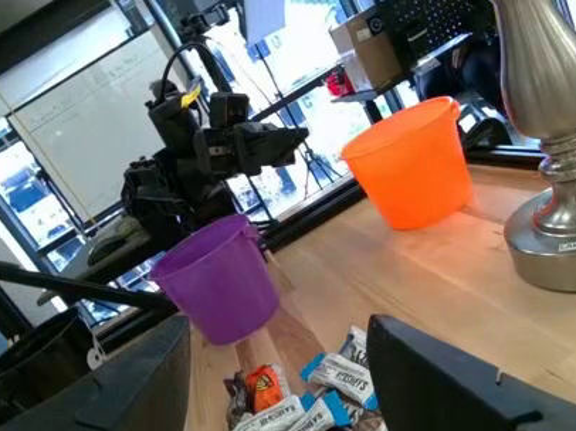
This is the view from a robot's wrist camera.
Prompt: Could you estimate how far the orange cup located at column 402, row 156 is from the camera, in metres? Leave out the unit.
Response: 0.527

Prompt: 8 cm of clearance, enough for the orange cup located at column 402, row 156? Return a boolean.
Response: False

